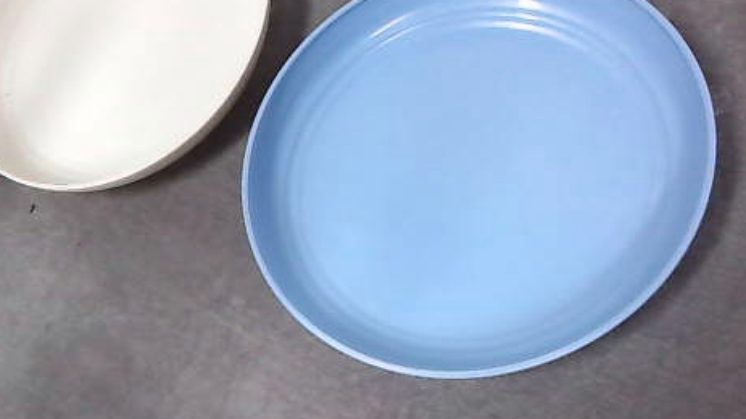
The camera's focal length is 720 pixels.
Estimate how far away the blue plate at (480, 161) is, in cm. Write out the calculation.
Physical size ≈ 19.8 cm
Edges: (244, 166), (714, 166)
Apparent size = 714 - 244 = 470 px
Depth = focal length * physical size / apparent size = 720 * 19.8 / 470 = 30.3 cm
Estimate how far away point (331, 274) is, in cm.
34.0
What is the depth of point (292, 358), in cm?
34.1
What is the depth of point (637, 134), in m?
0.31
